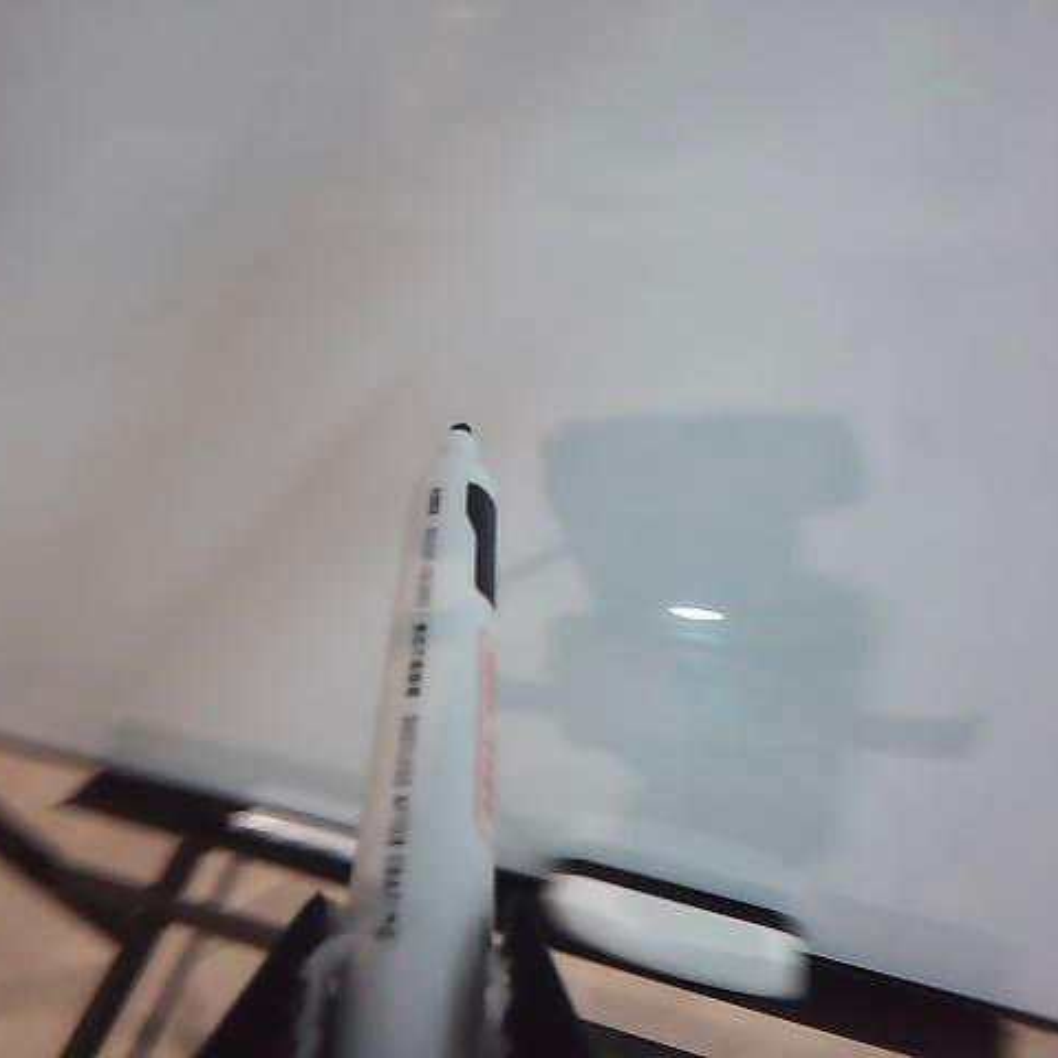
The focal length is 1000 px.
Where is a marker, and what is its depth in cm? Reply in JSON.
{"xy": [424, 869], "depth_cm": 10.1}
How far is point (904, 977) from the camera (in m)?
0.53
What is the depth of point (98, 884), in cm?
112.0
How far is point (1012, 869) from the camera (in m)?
0.41
